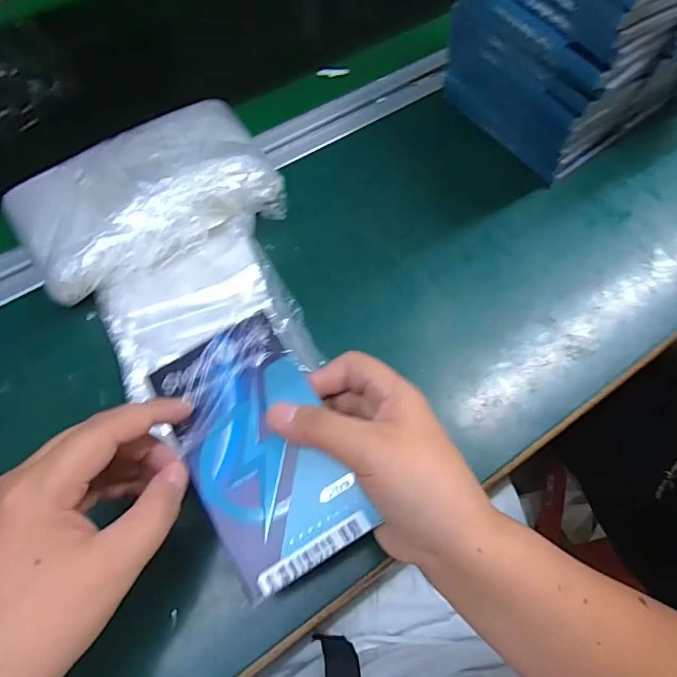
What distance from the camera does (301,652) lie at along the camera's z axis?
1.227 feet

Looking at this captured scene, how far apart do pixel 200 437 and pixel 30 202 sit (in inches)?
8.98

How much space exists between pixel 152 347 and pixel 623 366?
333mm

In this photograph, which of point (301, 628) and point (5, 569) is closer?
point (5, 569)

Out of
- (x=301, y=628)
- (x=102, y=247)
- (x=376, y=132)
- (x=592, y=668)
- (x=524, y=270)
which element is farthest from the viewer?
(x=376, y=132)

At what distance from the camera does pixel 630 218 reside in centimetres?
41.5

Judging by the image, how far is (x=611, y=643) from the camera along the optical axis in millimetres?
237

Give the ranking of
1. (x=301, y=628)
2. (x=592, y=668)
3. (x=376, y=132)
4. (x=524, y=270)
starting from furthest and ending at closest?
(x=376, y=132) > (x=524, y=270) > (x=301, y=628) > (x=592, y=668)

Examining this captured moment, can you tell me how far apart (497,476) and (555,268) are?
171mm

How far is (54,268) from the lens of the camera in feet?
1.062

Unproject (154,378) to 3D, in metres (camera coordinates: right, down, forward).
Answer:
(-0.101, 0.022, 0.276)

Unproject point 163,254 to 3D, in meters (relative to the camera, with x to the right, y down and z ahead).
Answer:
(-0.125, -0.060, 0.356)

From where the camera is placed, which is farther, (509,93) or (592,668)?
(509,93)

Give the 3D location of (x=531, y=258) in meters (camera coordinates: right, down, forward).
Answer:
(0.152, -0.063, 0.394)

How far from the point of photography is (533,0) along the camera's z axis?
0.337m

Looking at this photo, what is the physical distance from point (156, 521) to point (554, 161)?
38.3cm

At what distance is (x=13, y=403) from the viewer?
1.103 ft

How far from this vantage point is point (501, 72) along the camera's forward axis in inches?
15.22

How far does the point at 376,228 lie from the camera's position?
39.5cm

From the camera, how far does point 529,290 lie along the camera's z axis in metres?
0.383

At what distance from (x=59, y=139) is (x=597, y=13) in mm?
414

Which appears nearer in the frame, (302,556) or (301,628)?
(302,556)

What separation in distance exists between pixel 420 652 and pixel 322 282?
28.1 centimetres
